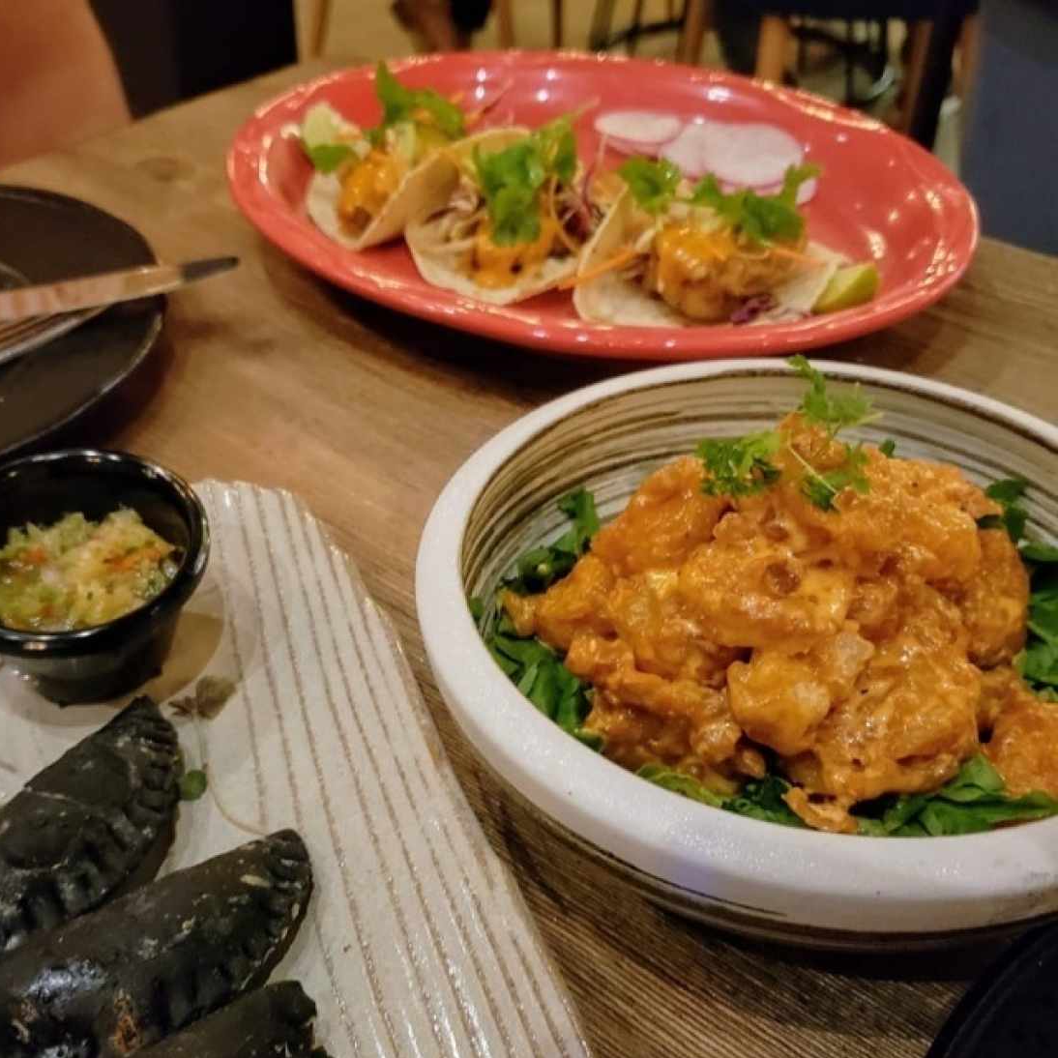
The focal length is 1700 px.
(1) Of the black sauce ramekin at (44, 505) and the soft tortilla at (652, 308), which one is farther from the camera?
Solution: The soft tortilla.
